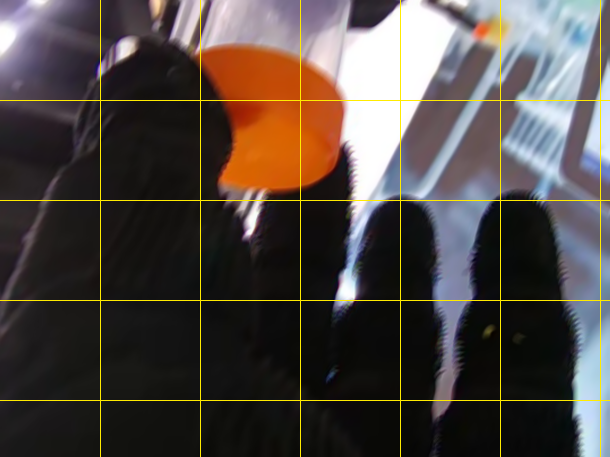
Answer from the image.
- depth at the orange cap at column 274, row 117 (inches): 5
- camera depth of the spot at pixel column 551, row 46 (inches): 34
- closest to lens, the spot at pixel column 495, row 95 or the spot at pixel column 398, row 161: spot at pixel column 495, row 95
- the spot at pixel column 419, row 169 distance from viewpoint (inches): 42
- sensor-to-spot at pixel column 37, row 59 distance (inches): 190
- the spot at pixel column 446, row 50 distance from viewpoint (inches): 42
